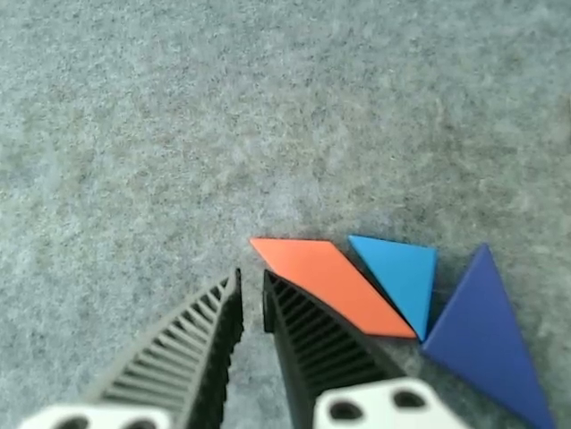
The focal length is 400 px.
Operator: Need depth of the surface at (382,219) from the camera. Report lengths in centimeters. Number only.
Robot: 16.8
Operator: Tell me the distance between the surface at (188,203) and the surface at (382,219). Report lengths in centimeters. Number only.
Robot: 8.7
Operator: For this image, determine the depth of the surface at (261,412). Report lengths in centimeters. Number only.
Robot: 15.3
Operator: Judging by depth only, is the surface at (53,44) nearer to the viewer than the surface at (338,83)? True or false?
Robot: False.
